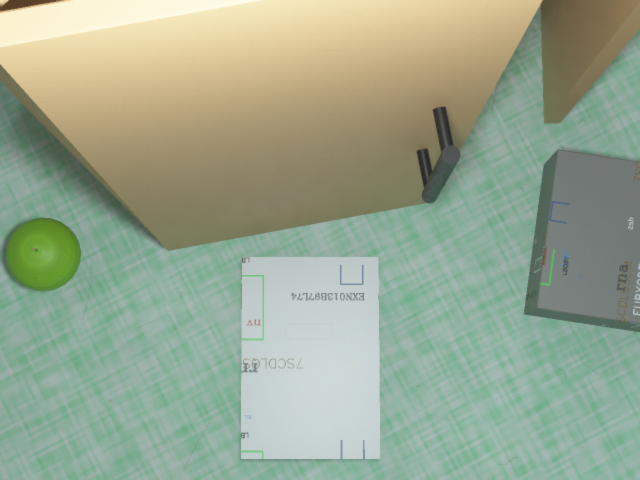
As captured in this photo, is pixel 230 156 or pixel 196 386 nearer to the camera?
pixel 230 156

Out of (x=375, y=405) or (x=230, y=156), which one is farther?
(x=375, y=405)

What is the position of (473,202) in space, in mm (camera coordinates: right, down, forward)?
(134, -33, 1169)

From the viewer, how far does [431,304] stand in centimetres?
115.8

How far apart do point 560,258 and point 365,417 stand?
0.690 feet

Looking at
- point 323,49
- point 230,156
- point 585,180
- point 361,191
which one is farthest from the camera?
point 585,180

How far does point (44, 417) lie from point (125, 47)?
2.152ft

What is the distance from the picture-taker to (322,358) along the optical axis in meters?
1.136

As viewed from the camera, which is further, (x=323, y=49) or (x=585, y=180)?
(x=585, y=180)

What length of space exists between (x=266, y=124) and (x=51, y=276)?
428 millimetres

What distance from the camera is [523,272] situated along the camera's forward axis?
1161 mm

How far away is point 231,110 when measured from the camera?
0.692 m

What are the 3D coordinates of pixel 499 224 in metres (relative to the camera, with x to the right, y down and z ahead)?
(0.156, -0.013, 1.167)

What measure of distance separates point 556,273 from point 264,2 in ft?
2.028

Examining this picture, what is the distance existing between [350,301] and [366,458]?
0.435 ft

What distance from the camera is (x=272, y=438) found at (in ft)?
3.699

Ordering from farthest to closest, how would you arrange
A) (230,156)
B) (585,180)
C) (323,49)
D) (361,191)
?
1. (585,180)
2. (361,191)
3. (230,156)
4. (323,49)

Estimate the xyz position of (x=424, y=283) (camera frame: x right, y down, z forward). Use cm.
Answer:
(9.0, 3.8, 116.0)

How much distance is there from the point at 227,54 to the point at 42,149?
62.0cm

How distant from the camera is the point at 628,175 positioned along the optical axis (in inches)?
43.42

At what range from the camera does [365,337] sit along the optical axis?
3.736 ft

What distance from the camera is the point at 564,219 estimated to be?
3.602ft

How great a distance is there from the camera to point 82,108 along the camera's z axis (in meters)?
0.633
